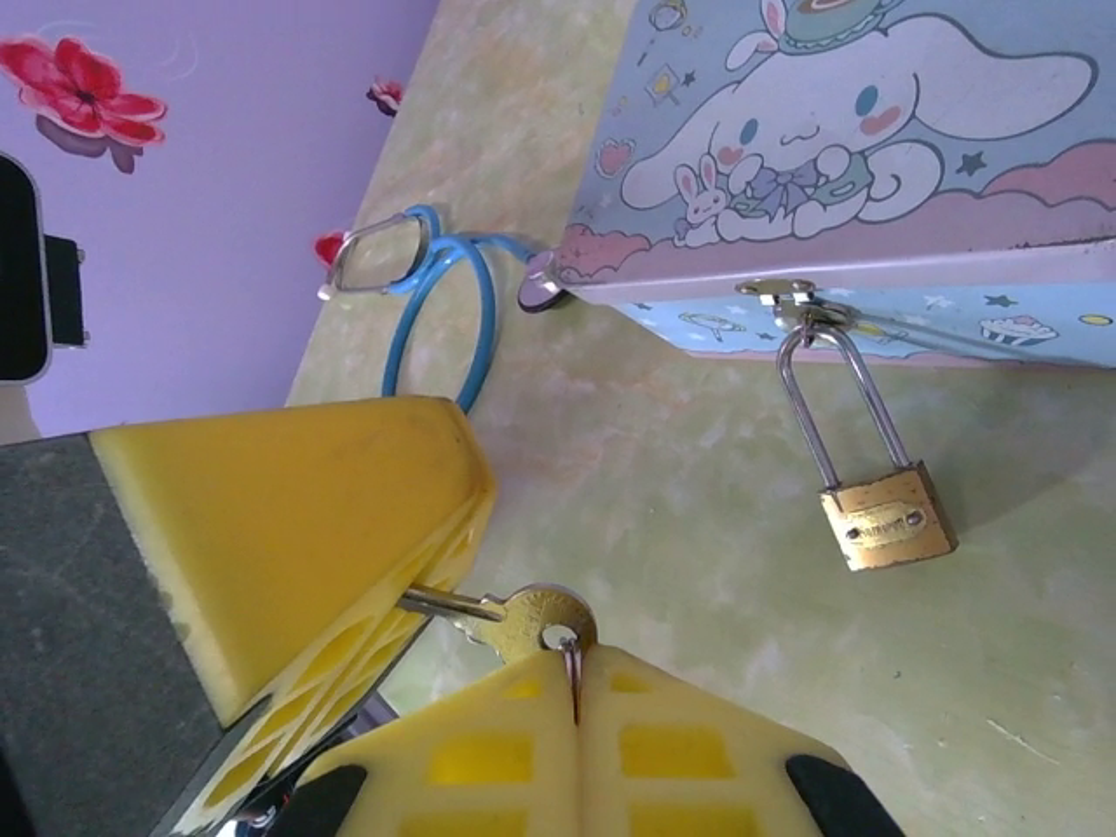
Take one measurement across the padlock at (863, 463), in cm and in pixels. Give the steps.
Real span ≈ 7.3 cm
Edges: (803, 324), (907, 563)
Span in the image = √((907 - 803)² + (563 - 324)²) = 261 px
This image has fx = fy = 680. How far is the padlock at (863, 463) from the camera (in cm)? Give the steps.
Distance = focal length × real span / span in the image = 680 × 7.3 / 261 = 19.0 cm
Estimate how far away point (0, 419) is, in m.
0.12
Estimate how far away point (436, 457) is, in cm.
8.3
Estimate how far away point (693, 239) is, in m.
0.20
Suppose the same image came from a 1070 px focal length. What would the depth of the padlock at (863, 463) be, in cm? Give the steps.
Distance = focal length × real span / span in the image = 1070 × 7.3 / 261 = 29.9 cm
